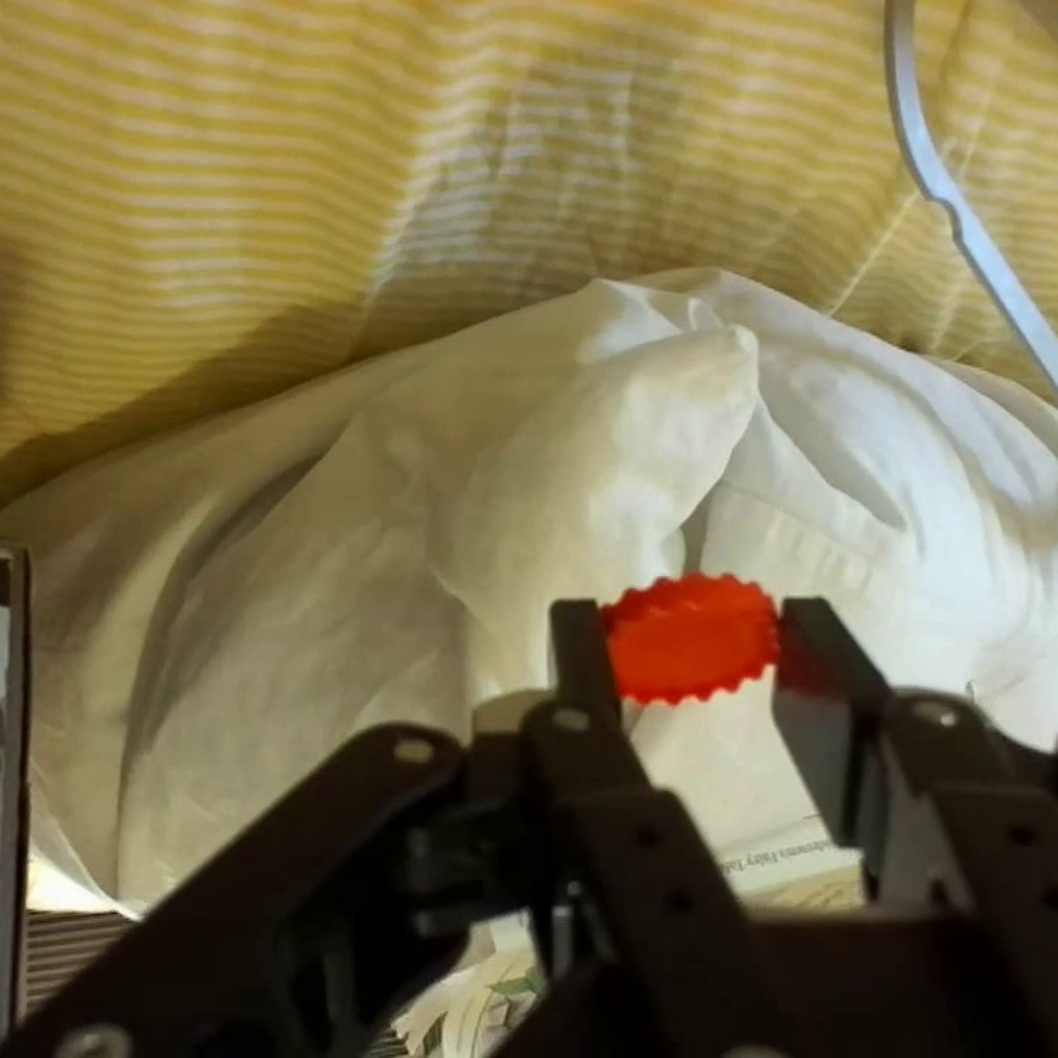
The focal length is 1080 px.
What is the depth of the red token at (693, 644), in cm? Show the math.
Real size ≈ 1.9 cm
Opposite edges: (682, 577), (703, 699)
Size in pixels = sqrt((703 - 682)^2 + (699 - 577)^2) = 124 px
Distance = focal length * real size / size in pixels = 1080 * 1.9 / 124 = 16.5 cm
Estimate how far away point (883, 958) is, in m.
0.090
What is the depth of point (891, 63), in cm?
27.9
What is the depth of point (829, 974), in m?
0.088
